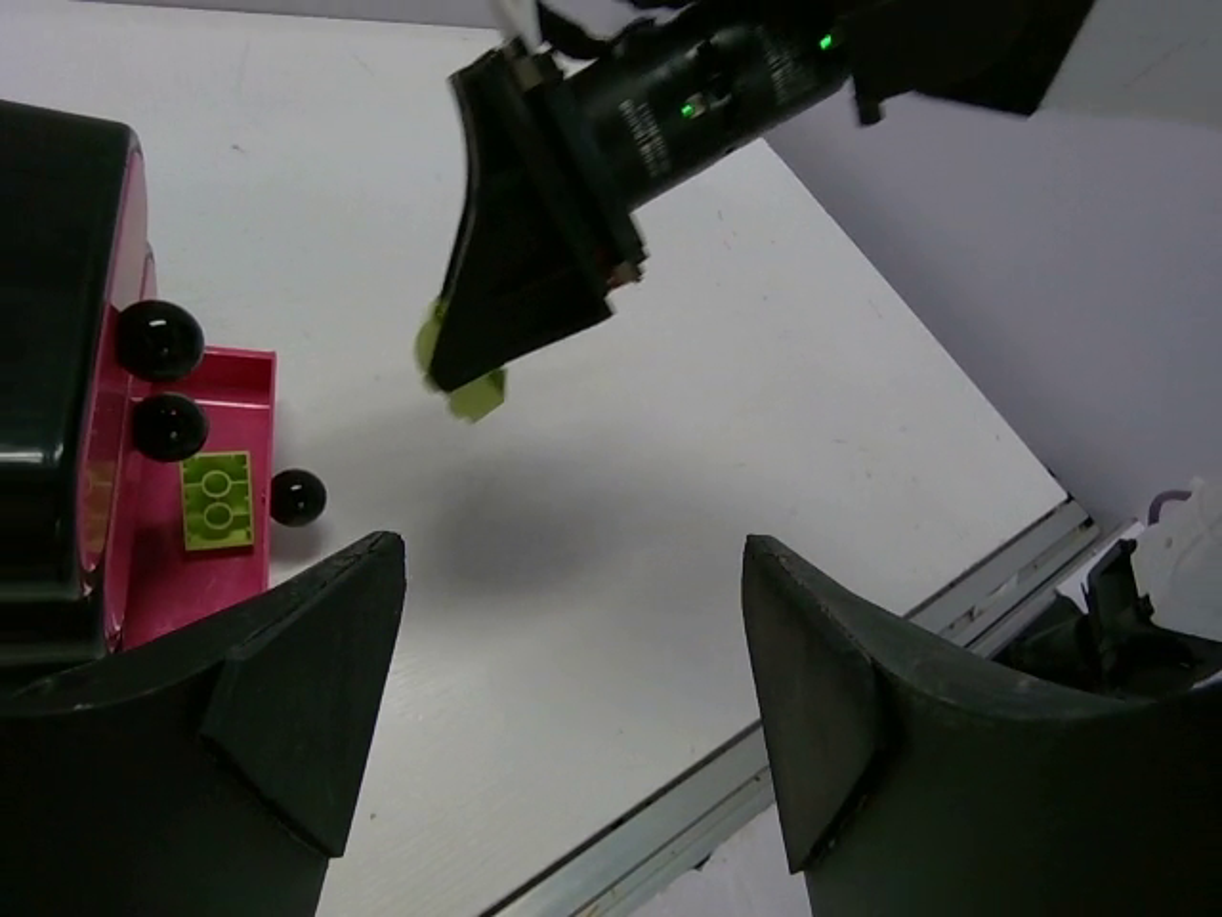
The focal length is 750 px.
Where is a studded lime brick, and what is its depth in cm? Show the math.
Location: (218, 511)
Edges: (215, 453), (219, 546)
Apparent span = √((219 - 215)² + (546 - 453)²) = 93 px
True span ≈ 4.7 cm
Distance from the camera = focal length · true span / apparent span = 750 · 4.7 / 93 = 37.9 cm
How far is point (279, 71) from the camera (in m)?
0.615
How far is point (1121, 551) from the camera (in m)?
0.486
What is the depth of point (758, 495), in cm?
56.4
